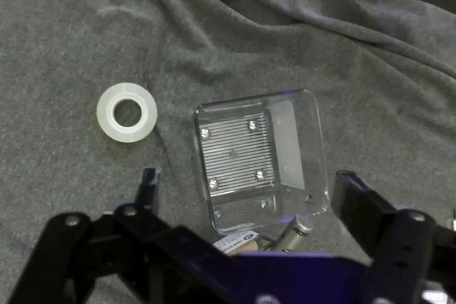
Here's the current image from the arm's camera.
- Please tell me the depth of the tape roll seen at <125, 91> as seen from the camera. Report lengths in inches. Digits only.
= 11.5
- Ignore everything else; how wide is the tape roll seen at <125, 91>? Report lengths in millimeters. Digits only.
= 53
